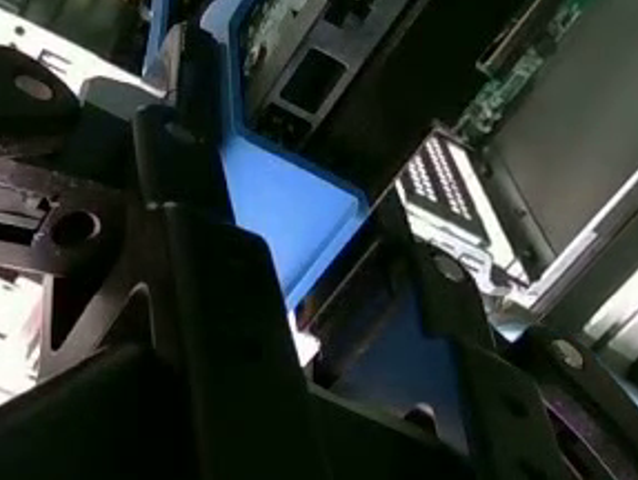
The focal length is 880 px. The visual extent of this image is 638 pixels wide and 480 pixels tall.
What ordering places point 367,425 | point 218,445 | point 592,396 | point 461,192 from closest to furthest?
1. point 218,445
2. point 367,425
3. point 592,396
4. point 461,192

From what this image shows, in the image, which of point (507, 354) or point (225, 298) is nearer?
point (225, 298)

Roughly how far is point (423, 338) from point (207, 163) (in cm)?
3.6

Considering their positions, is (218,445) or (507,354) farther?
(507,354)

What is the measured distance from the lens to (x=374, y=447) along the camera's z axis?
0.296 feet

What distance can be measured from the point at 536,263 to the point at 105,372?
13.28 inches

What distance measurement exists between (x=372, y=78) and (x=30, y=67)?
0.052m

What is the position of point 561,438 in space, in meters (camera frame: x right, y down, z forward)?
(0.031, 0.026, 0.121)

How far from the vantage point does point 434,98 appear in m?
0.135

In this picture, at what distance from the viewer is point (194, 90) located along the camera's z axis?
0.136 metres

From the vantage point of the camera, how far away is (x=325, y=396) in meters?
0.094

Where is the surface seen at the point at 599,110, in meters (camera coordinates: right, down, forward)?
(0.123, -0.058, 0.405)

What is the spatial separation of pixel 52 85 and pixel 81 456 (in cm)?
5.3

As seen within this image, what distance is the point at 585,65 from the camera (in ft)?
1.436

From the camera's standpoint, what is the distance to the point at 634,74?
0.393 meters

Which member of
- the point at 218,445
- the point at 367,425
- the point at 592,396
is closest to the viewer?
the point at 218,445

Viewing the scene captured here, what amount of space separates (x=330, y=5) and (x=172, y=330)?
6.5 cm

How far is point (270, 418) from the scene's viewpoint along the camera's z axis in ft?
0.257

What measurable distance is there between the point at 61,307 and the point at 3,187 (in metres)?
0.017

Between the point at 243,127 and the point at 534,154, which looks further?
the point at 534,154

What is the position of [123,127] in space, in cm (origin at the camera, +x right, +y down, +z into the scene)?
(-2.7, -1.5, 11.8)

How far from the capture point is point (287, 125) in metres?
0.138

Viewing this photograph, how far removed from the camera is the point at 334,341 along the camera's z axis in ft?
0.440
